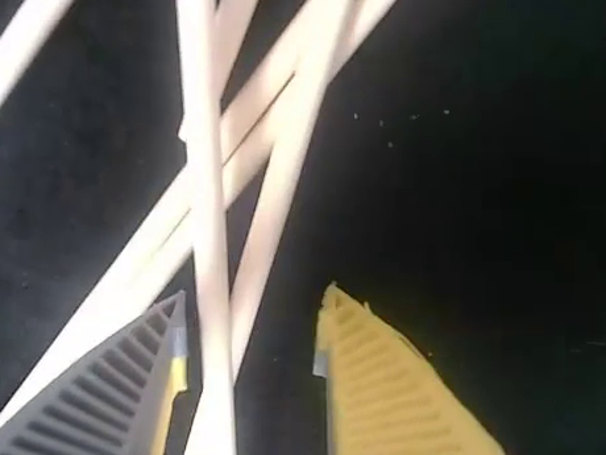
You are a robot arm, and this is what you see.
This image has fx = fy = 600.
The distance between the lens and the surface at (372, 394) is 9.9 cm.
In camera coordinates, the surface at (559, 174) has a depth of 12.1 cm.
From the viewpoint of this photo, the surface at (381, 405) is 9.6 cm away.
As the crow flies, the surface at (559, 174) to the surface at (381, 405) is 5.9 cm.
Looking through the camera, the surface at (307, 228) is about 12.5 cm away.
The distance from the camera to the surface at (588, 255) comes out to 12.6 cm.
